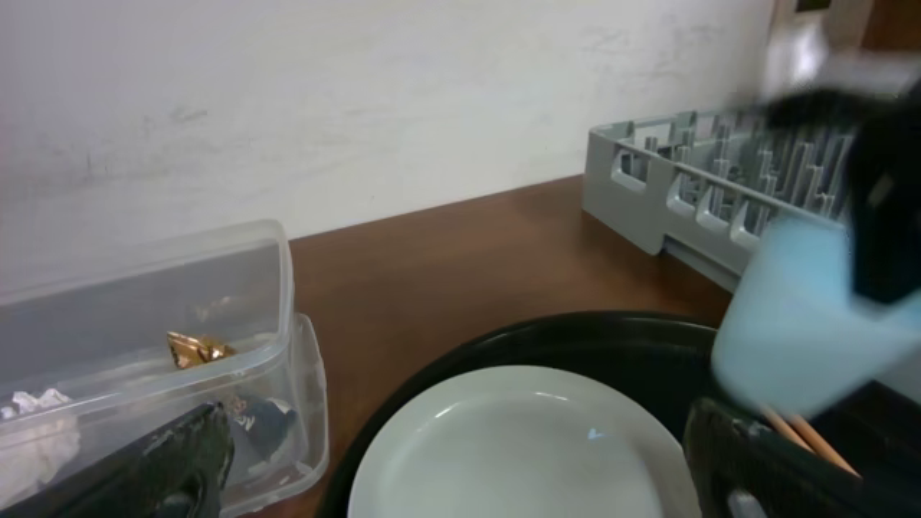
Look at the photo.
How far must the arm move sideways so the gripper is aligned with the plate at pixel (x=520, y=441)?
About 38 mm right, I think.

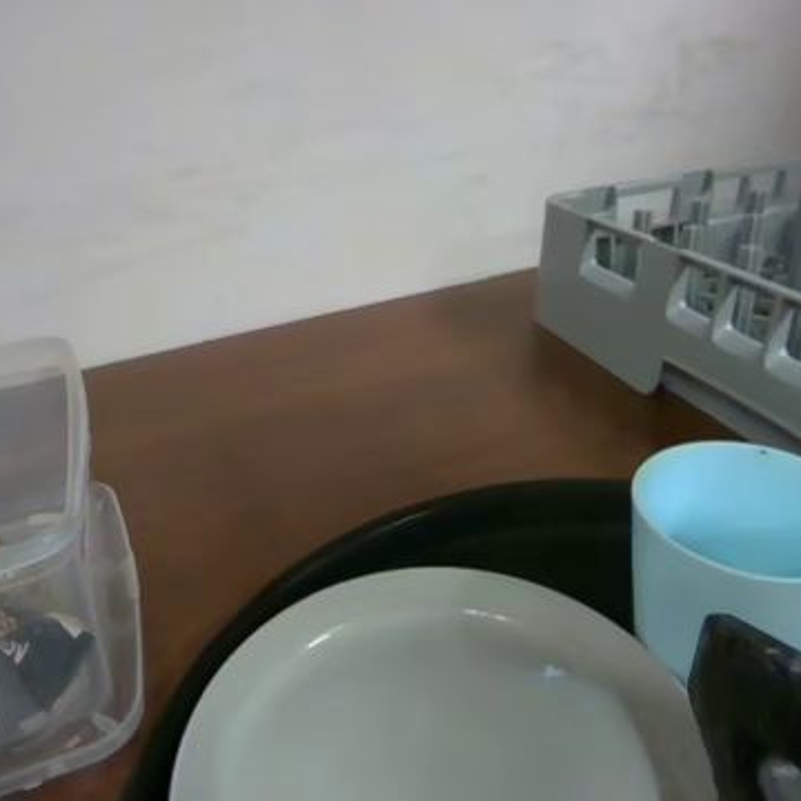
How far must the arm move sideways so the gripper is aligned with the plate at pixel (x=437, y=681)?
About 38 mm right, I think.

